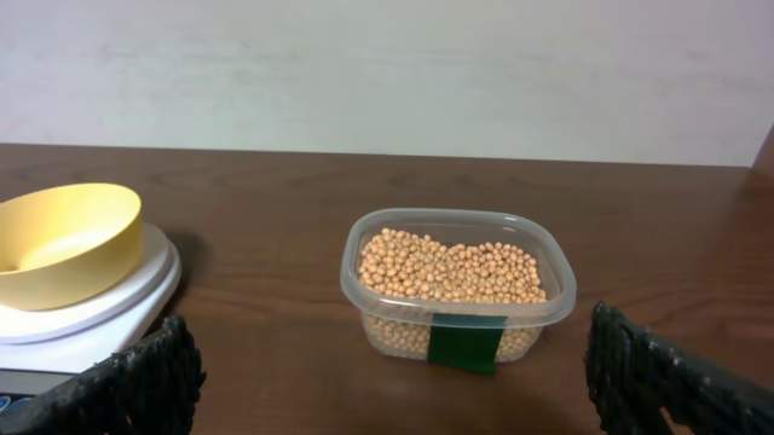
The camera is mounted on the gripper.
Question: State the distance between the gripper fingertips and the green label. In centimetres, please. Round it. Return JSON.
Answer: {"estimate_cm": 19}

Question: The pale yellow bowl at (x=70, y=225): how far in front of the fingers, along the direction the hand points (centimetres)? Round it. Return JSON.
Answer: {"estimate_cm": 22}

Question: Do we move right or left to line up with the white scale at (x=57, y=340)? Return JSON.
Answer: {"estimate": "left"}

